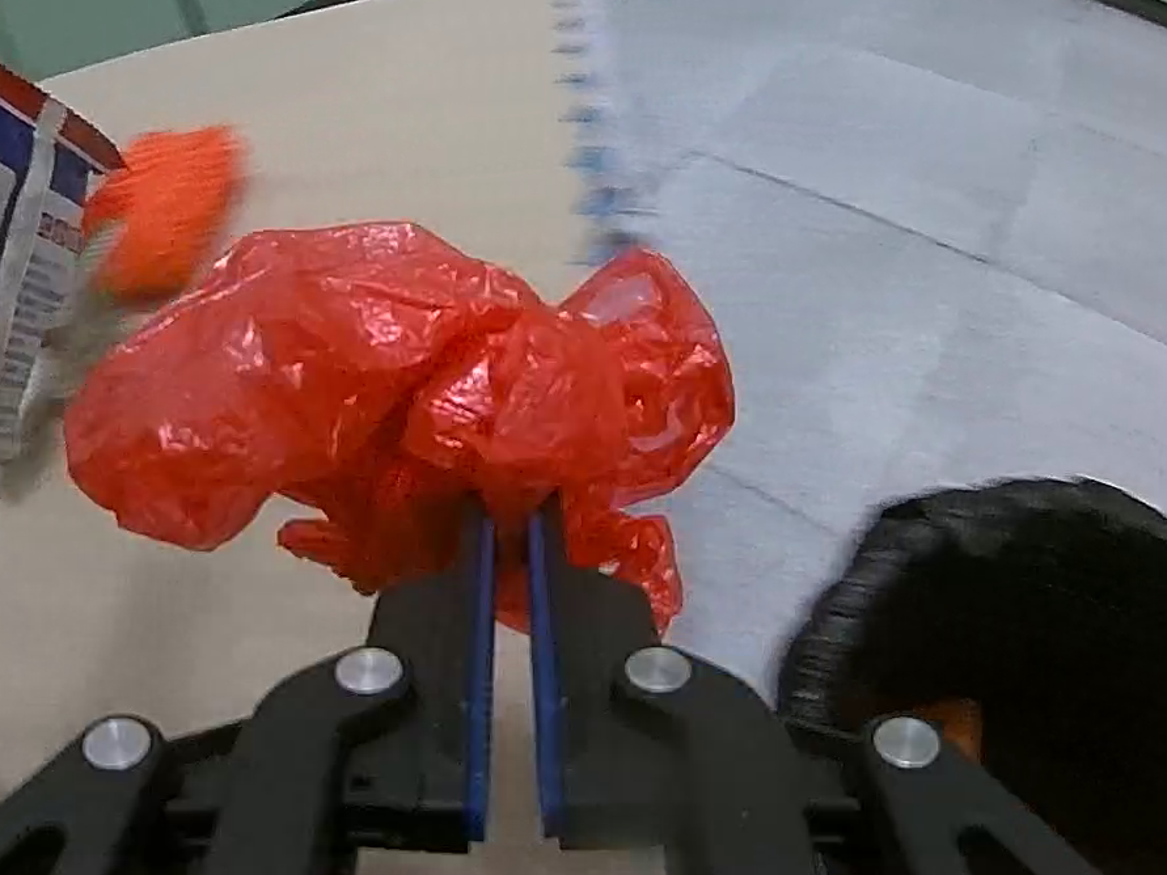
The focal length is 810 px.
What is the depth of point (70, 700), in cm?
22.8
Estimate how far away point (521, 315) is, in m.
0.125
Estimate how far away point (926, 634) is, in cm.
47.8
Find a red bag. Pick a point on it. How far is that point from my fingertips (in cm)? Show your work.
Where the fingertips would meet: at (518, 539), depth ≈ 12.9 cm
Red bag: at (376, 375), depth ≈ 11.7 cm
Ahead = object depth − fingertip depth = 11.7 − 12.9 = -1.2 cm
Right of the fingertips ≈ -2.1 cm
Down from the fingertips ≈ -2.8 cm
Straight-line distance = √(ahead² + right² + down²) = √((-1.2)² + (-2.1)² + (-2.8)²) = 3.7 cm
